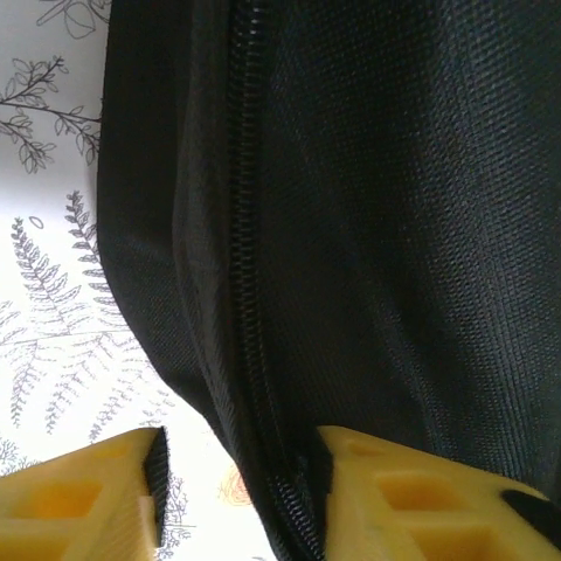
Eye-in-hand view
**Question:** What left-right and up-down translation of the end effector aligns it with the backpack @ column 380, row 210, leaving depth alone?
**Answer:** right by 27 millimetres, up by 46 millimetres

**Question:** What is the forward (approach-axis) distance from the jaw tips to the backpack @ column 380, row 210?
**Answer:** about 15 millimetres

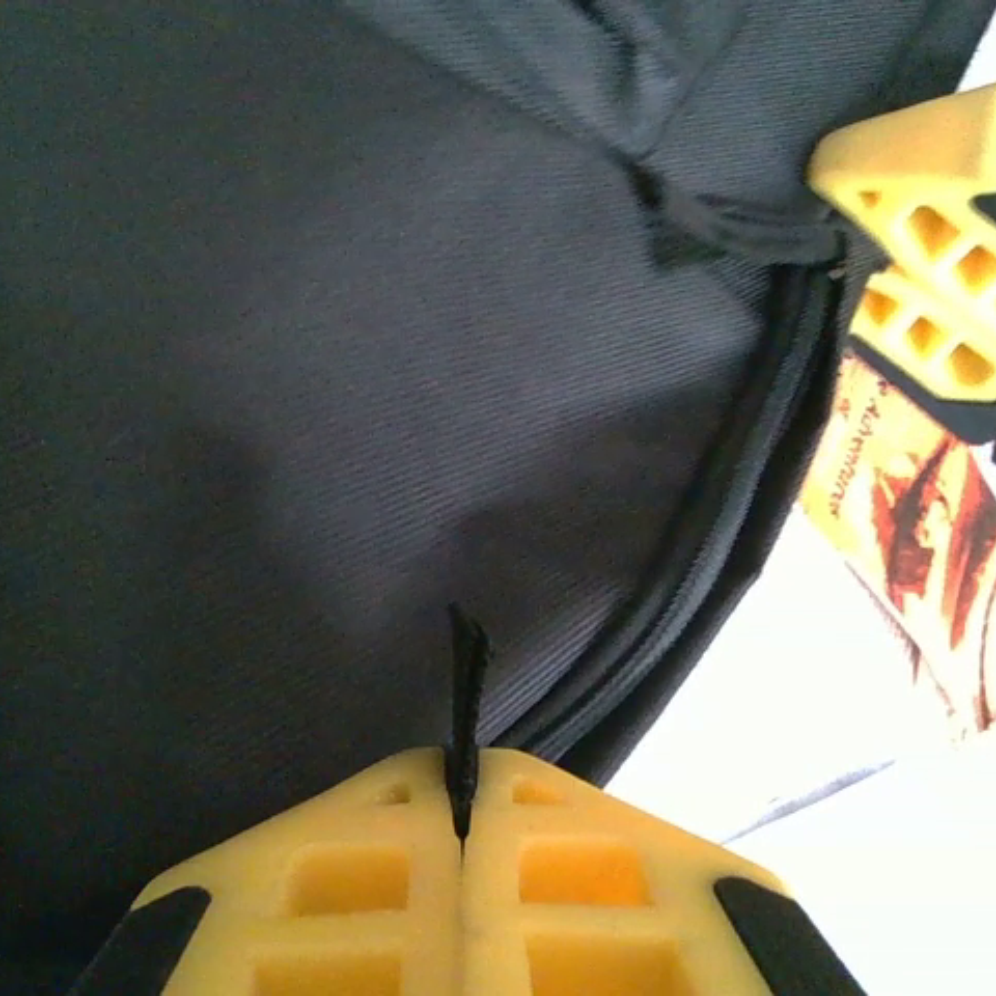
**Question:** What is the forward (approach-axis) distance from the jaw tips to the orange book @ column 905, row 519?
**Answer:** about 182 millimetres

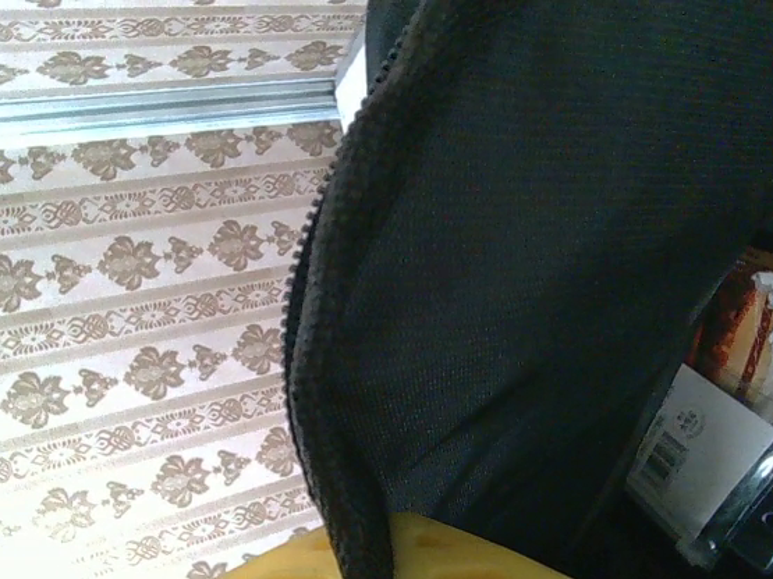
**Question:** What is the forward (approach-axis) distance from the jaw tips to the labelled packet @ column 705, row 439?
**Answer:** about 128 millimetres

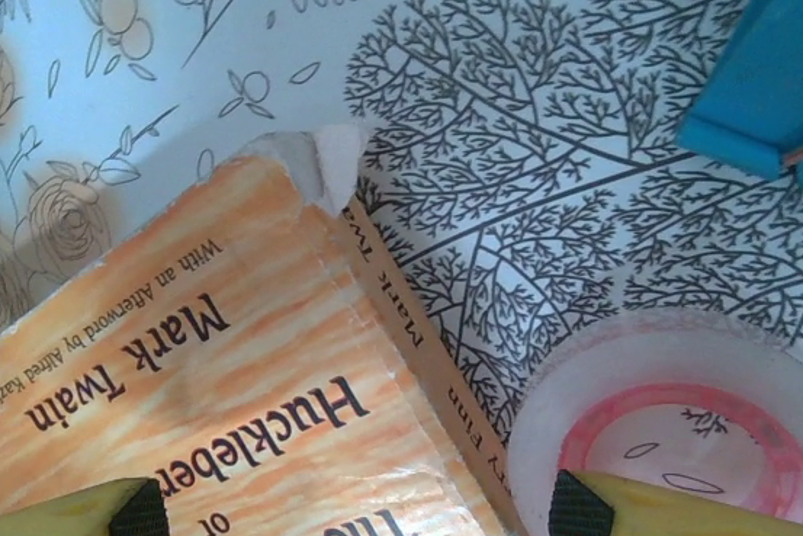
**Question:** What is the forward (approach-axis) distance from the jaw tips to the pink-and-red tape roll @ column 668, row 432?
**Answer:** about 7 millimetres

